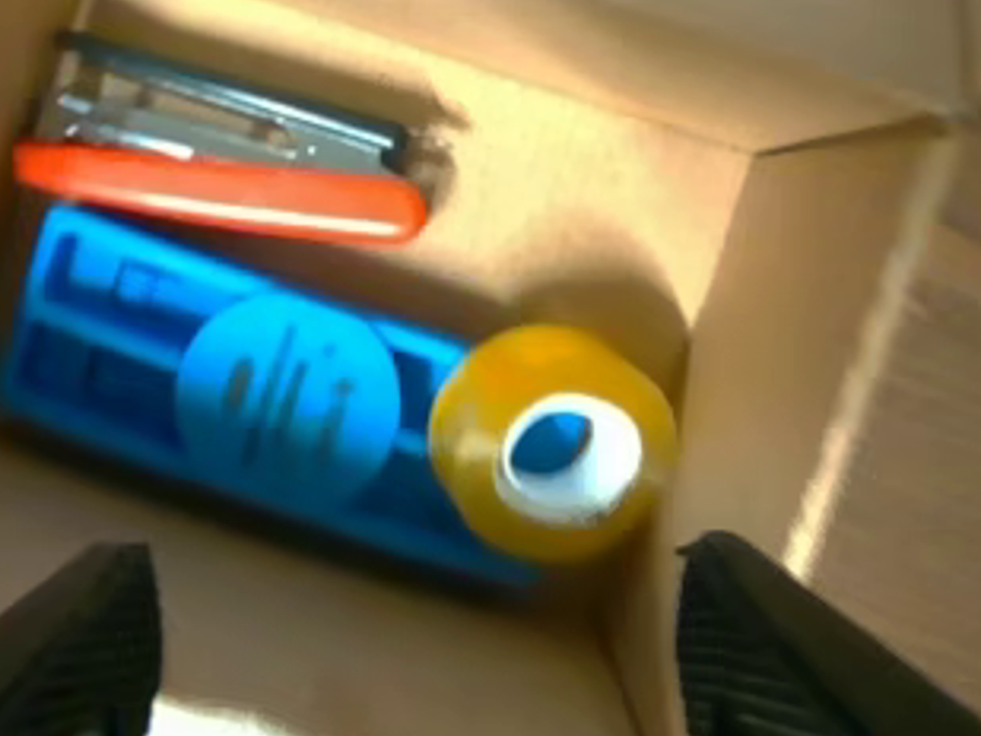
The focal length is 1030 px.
<question>Tell me if the yellow tape roll would slide into a 24 millimeters opening without touching the sides. Return JSON.</question>
<answer>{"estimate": false}</answer>
<question>So how far away from us is the yellow tape roll in this picture, in mm? Return JSON.</question>
<answer>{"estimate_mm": 237}</answer>
